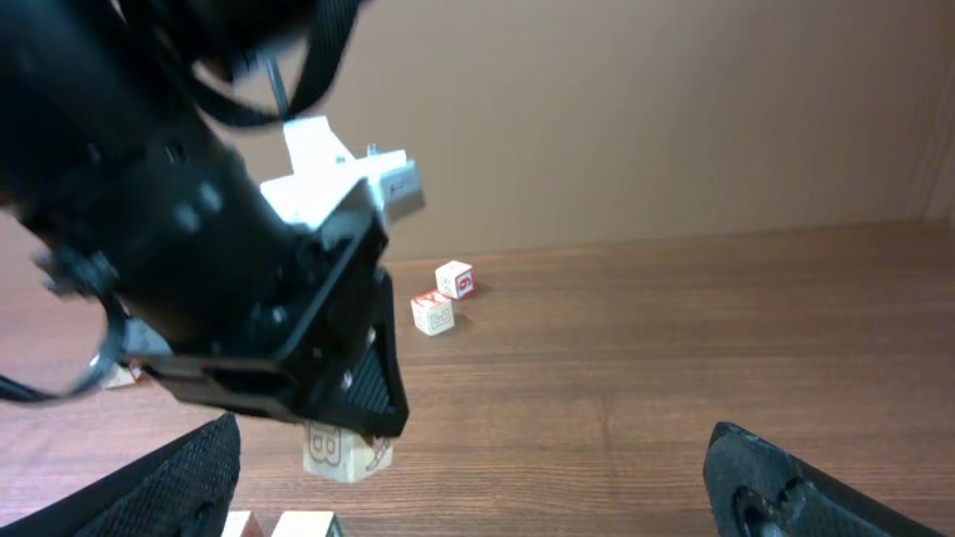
For a two-finger grasp, how wide is the pale block @ (433, 311)?
Answer: Somewhere near 1.4 inches.
How far is the pale block @ (433, 311) from me, looking through this camera?
Answer: The depth is 18.3 inches.
